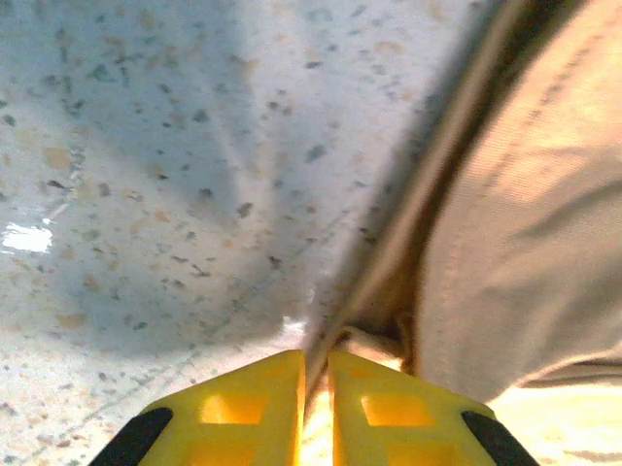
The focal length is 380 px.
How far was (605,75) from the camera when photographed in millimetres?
85

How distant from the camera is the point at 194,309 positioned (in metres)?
0.086

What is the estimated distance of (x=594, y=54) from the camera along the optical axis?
0.268 ft

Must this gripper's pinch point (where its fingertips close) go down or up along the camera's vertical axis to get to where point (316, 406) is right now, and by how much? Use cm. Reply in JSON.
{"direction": "down", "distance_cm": 1.8}

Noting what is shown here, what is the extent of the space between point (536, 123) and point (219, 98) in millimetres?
71

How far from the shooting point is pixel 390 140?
8.2 centimetres

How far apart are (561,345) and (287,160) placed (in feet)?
0.351

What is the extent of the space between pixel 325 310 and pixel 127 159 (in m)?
0.059

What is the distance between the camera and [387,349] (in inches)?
4.08

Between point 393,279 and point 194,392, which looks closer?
point 194,392

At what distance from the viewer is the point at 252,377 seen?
0.075m

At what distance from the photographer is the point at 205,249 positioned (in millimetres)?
80

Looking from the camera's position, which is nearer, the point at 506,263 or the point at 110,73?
the point at 110,73

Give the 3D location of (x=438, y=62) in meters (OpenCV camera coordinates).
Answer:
(0.026, -0.035, 0.077)

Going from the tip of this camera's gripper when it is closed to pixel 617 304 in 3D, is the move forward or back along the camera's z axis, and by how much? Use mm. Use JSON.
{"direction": "forward", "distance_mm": 25}

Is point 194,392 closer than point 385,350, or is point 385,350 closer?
point 194,392

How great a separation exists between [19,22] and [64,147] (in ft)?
0.060

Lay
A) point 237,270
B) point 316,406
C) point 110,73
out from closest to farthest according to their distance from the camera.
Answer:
point 110,73 → point 237,270 → point 316,406

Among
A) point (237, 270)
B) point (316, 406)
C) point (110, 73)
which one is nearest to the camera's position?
point (110, 73)

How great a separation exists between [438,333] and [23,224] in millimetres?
100

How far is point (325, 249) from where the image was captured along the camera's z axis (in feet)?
0.295

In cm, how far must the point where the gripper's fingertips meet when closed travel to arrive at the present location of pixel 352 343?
1.3

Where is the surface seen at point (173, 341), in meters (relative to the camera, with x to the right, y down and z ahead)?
(-0.032, 0.026, 0.089)

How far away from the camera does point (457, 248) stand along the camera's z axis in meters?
0.096

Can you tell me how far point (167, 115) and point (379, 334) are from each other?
7.7 cm

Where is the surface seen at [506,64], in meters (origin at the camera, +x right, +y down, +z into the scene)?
(0.042, -0.036, 0.080)

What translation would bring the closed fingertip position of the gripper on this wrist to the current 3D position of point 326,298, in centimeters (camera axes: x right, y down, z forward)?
(0.3, -1.7, 0.4)
